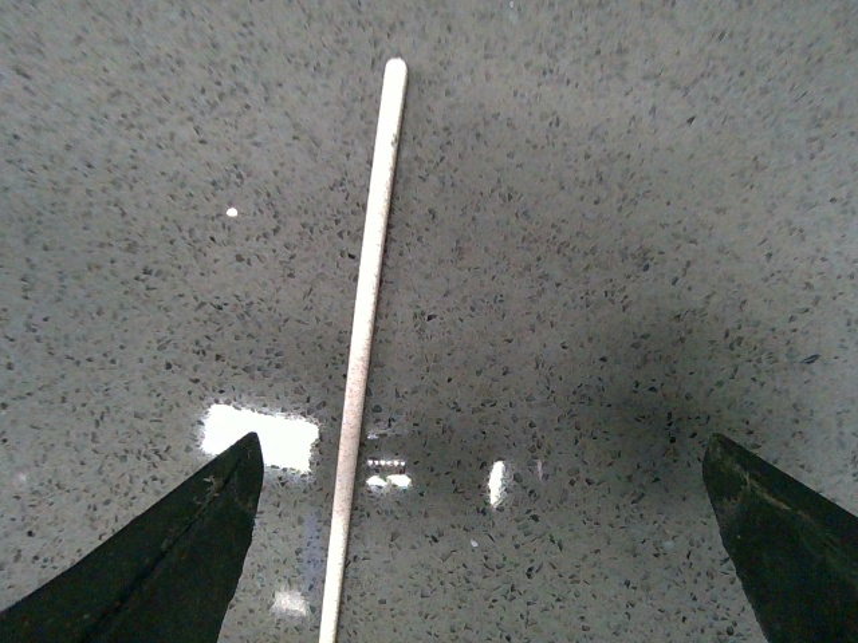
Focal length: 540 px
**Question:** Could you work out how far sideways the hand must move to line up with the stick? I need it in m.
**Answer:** Left by 0.020 meters.

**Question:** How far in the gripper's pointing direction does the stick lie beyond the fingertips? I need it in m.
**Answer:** 0.123 meters.

